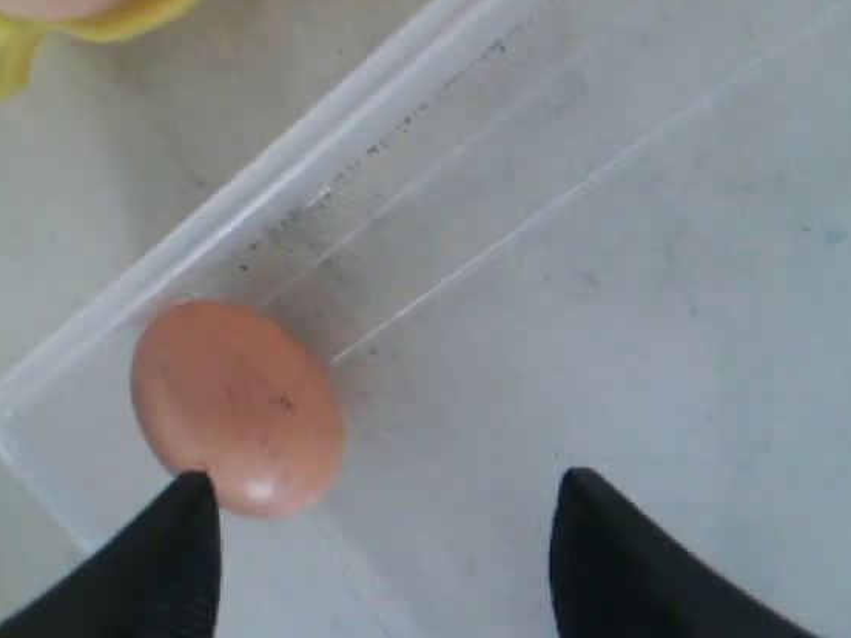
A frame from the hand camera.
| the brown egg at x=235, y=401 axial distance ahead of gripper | 4.9 centimetres |
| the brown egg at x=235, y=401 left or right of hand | left |
